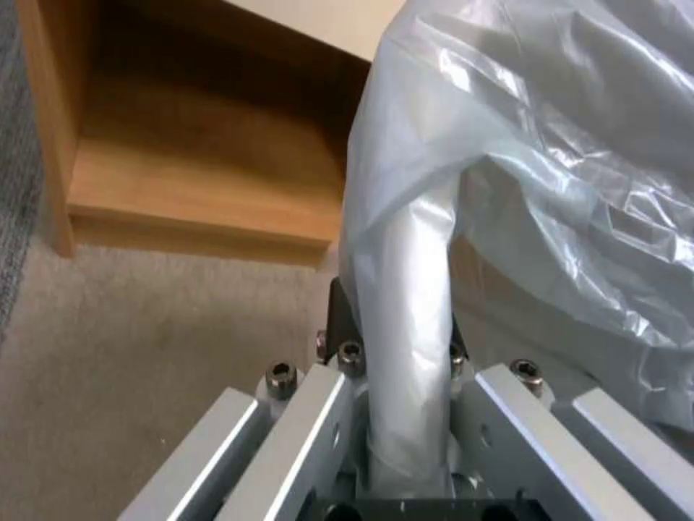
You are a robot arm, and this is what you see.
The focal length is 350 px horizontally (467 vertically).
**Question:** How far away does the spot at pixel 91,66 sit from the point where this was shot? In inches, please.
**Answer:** Roughly 17.4 inches from the viewpoint.

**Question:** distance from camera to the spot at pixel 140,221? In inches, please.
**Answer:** The camera is 15.6 inches from the spot at pixel 140,221.

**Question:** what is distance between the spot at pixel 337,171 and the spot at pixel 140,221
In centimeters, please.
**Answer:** That's roughly 29.8 centimeters.

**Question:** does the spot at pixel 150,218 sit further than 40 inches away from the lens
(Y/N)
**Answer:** N.

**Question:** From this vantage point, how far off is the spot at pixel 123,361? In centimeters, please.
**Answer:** It's about 38.2 centimeters away.

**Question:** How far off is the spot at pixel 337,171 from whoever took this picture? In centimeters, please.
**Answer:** The depth is 58.4 centimeters.

